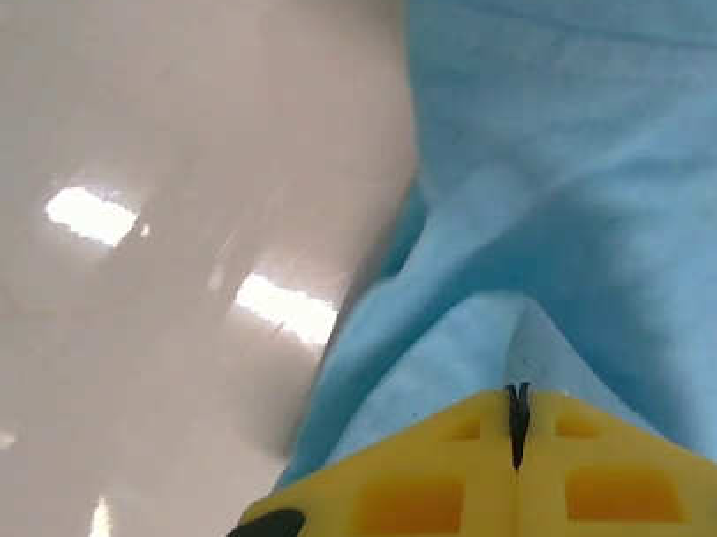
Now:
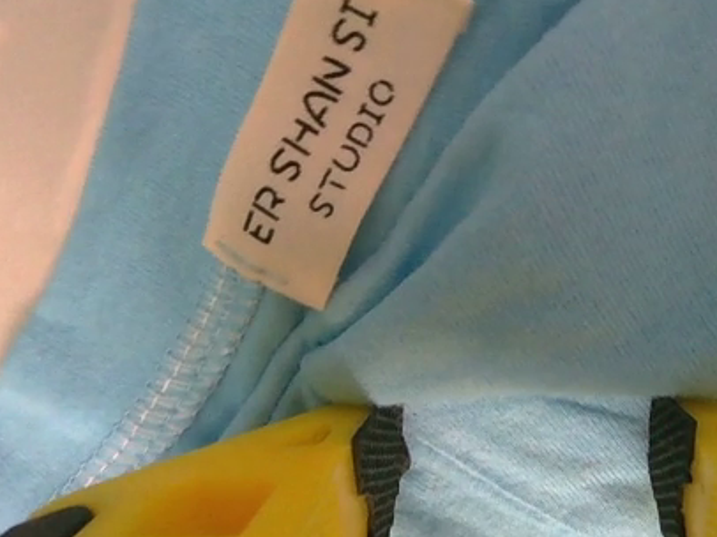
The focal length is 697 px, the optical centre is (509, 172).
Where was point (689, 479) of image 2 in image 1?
on the gripper
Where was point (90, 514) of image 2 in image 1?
on the gripper
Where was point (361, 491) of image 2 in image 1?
on the gripper
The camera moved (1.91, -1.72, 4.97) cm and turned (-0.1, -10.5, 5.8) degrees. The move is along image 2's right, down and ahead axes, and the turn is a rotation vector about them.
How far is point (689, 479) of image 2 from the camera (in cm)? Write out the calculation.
Same point in image 1: it moves with the camera, so can't triangulate
Depth ≈ 8.1 cm
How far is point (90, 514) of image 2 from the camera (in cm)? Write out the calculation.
Same point in image 1: it moves with the camera, so can't triangulate
Depth ≈ 6.3 cm
